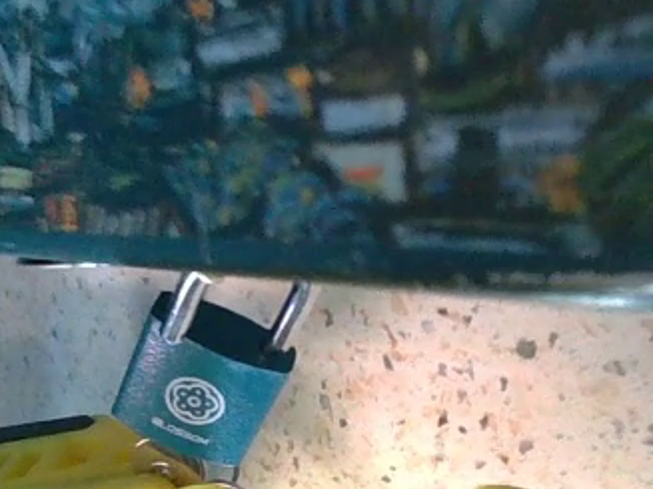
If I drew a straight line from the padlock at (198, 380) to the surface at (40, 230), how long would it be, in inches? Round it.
2 in
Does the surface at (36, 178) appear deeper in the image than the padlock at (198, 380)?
nope
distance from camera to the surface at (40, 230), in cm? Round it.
8 cm
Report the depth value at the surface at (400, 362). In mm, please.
146 mm
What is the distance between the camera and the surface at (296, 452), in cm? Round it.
17 cm
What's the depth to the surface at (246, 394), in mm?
125 mm
